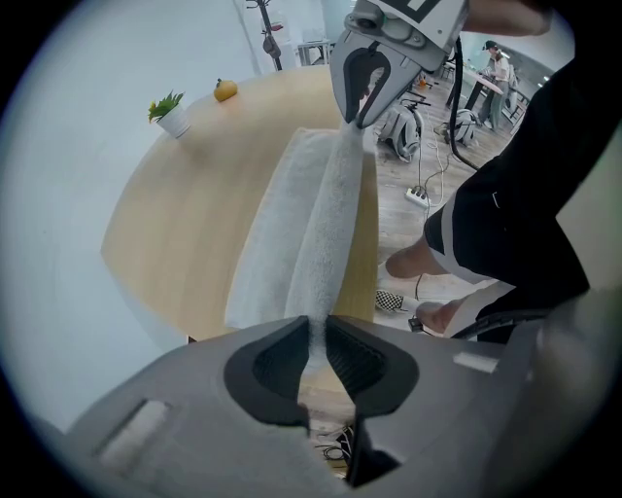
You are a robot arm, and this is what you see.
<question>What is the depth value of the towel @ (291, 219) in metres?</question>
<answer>0.162</answer>
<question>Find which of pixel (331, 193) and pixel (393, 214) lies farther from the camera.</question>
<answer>pixel (393, 214)</answer>
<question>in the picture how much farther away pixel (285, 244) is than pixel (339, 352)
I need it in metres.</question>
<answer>0.066</answer>
